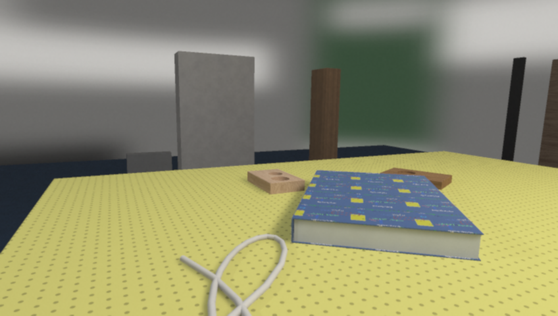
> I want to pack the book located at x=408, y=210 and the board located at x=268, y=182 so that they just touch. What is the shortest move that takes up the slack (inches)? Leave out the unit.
0.5
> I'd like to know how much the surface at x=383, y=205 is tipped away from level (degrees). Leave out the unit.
0
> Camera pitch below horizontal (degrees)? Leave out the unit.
9
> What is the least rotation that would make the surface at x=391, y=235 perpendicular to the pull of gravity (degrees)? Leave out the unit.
90
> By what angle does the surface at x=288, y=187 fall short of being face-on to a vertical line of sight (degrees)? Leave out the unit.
90
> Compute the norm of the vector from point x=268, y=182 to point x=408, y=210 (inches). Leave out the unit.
8.5
